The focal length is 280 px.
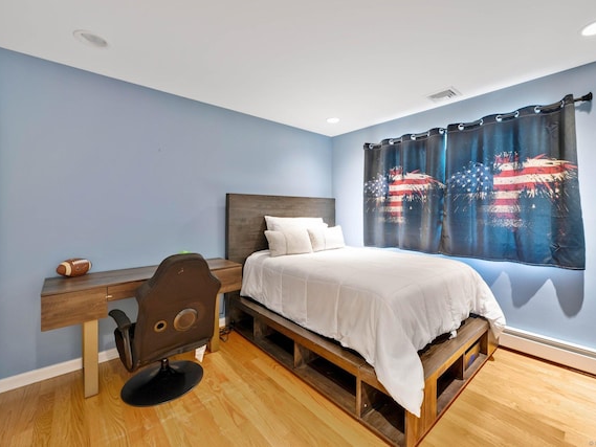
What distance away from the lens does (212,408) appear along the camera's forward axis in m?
1.88

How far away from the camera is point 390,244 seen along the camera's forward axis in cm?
348

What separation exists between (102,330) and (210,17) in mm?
2548

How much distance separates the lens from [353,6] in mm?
1594

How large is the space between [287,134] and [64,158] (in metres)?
2.35

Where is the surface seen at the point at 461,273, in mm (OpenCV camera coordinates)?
(1345, 413, 2250)

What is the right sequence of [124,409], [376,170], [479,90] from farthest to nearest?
[376,170] > [479,90] > [124,409]

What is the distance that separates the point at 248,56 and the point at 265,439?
8.37 ft

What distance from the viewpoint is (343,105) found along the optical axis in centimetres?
305

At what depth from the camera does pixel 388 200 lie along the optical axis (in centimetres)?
351

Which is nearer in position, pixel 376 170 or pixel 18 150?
pixel 18 150

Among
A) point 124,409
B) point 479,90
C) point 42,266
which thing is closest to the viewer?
point 124,409

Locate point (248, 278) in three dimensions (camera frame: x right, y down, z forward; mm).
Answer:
(-512, 583, 2971)

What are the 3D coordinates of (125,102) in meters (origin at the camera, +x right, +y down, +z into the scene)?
(-1.52, -1.08, 2.55)

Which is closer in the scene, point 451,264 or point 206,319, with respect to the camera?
point 206,319

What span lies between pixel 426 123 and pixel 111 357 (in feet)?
13.0

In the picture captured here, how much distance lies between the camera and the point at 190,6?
5.35 feet

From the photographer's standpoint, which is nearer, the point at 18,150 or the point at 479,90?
the point at 18,150

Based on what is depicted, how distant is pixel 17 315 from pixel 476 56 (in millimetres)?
3897

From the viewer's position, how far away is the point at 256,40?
1.92 m

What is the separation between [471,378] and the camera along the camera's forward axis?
2128mm

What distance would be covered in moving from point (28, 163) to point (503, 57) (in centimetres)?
363

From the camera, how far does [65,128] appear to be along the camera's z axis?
7.51 feet
